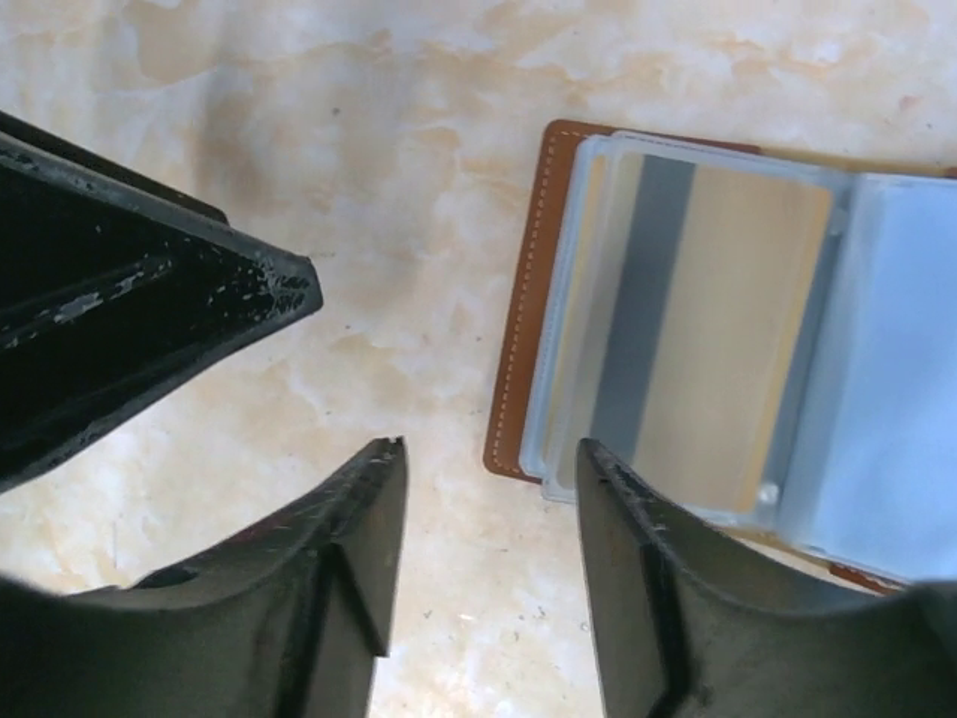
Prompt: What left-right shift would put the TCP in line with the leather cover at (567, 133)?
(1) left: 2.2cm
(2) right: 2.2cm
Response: 2

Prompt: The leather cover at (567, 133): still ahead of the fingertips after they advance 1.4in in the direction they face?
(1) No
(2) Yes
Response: 2

